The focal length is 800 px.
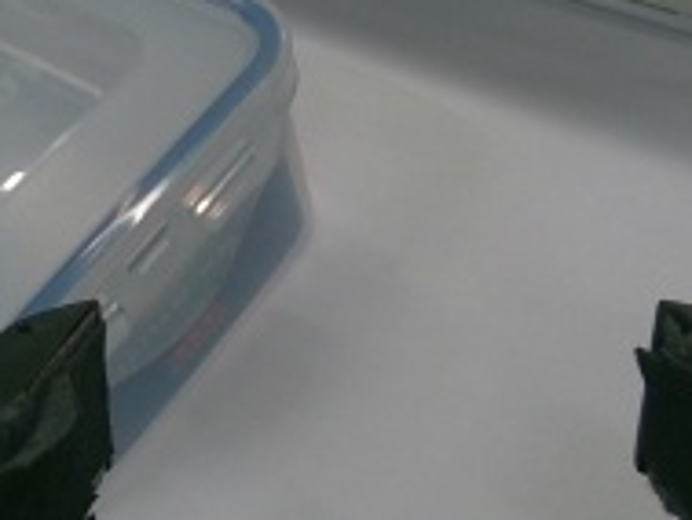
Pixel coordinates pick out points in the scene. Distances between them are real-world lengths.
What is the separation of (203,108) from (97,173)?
0.03m

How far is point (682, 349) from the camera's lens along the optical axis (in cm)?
9.3

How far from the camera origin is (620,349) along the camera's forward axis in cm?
19.6

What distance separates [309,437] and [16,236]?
8.4cm

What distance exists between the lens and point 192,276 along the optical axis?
0.17 metres

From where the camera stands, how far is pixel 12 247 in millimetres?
149

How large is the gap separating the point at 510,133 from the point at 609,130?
0.03 metres

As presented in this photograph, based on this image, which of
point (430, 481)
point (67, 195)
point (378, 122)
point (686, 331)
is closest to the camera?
point (686, 331)

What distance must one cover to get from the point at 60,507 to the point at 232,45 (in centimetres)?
11.6

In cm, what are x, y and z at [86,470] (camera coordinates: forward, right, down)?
(8.9, -3.0, 2.4)

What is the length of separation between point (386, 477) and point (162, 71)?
10.4 cm

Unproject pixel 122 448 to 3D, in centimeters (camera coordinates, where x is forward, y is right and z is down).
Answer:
(19.7, -5.7, 4.8)

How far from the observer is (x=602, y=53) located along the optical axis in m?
0.25

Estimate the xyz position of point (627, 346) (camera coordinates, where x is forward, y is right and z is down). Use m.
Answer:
(0.196, 0.068, 0.021)

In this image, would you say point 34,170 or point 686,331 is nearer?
point 686,331

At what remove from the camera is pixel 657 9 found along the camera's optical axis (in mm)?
245

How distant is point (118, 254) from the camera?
5.83 inches

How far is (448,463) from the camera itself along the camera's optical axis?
7.31 inches

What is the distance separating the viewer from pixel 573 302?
0.20 meters

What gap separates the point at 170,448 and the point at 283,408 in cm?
3.0

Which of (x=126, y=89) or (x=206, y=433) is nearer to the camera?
(x=126, y=89)

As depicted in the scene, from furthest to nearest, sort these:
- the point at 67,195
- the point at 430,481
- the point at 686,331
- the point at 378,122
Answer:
the point at 378,122 → the point at 430,481 → the point at 67,195 → the point at 686,331
